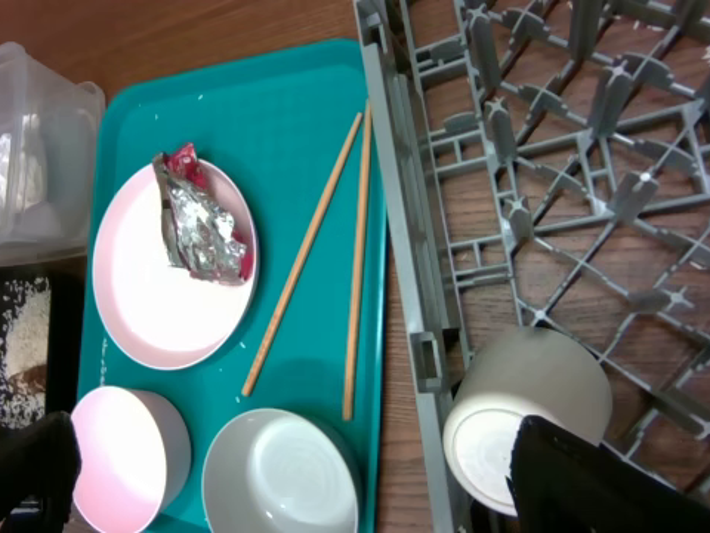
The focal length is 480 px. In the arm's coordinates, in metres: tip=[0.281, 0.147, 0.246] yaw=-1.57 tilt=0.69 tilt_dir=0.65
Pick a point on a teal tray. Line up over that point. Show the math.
Teal tray: pixel (262, 110)
Where the gripper would land: (438, 366)
Offset right in the picture ~ -0.158 m
Offset up in the picture ~ 0.199 m
Picture right, in the arm's axes = (cos(yaw), sin(yaw)) = (cos(-1.57), sin(-1.57)) = (0.001, -1.000)
Picture up, in the arm's axes = (-sin(yaw), cos(yaw)) = (1.000, 0.001)
Move = offset right * picture right + offset up * picture up = -0.158 * (0.001, -1.000) + 0.199 * (1.000, 0.001) = (0.199, 0.158) m
Goal = tip + move = (0.281, 0.147) + (0.199, 0.158) = (0.480, 0.305) m
Distance to move = sqrt(0.199**2 + 0.158**2) = 0.254 m
Lined up to begin with (within 0.02 m)? 0.254 >= 0.02, so no
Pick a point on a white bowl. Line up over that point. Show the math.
White bowl: pixel (278, 480)
Where the gripper would land: (438, 366)
Offset right in the picture ~ -0.137 m
Offset up in the picture ~ -0.102 m
Picture right, in the arm's axes = (cos(yaw), sin(yaw)) = (cos(-1.57), sin(-1.57)) = (0.001, -1.000)
Picture up, in the arm's axes = (-sin(yaw), cos(yaw)) = (1.000, 0.001)
Move = offset right * picture right + offset up * picture up = -0.137 * (0.001, -1.000) + (-0.102) * (1.000, 0.001) = (-0.102, 0.137) m
Goal = tip + move = (0.281, 0.147) + (-0.102, 0.137) = (0.179, 0.284) m
Distance to move = sqrt((-0.102)**2 + 0.137**2) = 0.171 m
Lined up to begin with (within 0.02 m)? 0.171 >= 0.02, so no
